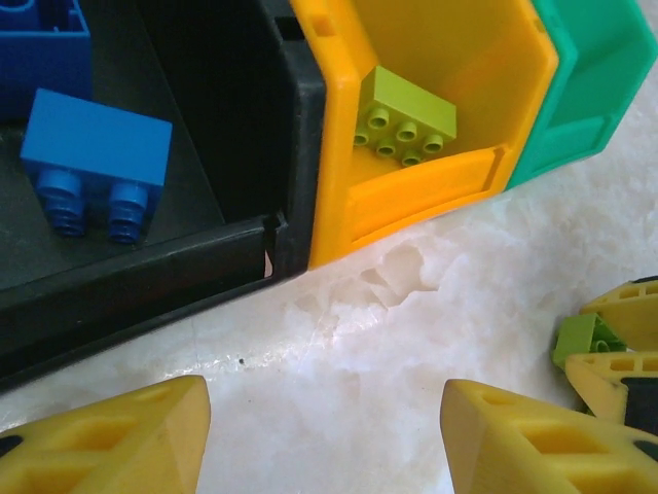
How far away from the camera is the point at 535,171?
216 mm

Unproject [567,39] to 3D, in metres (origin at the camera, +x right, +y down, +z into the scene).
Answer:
(0.103, -0.089, 0.169)

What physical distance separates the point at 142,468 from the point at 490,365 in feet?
0.626

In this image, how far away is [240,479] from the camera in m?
0.141

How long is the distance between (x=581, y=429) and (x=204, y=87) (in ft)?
0.461

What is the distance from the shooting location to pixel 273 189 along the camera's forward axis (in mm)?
122

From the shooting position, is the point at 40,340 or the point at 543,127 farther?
the point at 543,127

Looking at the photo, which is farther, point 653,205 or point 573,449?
point 653,205

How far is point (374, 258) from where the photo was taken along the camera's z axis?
19.5cm

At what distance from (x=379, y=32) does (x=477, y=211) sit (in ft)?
0.379

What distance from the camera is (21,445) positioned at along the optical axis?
0.061 m

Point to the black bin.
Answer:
[124, 283]

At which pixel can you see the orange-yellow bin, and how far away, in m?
(339, 124), 0.109 m

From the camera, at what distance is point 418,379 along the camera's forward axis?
0.188 meters

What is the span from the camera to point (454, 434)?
85 millimetres

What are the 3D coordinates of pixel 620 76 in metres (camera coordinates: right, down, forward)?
(0.181, -0.105, 0.242)

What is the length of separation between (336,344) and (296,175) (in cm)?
8.7

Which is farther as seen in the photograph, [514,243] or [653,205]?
[653,205]

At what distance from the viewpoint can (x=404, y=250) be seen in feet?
0.671
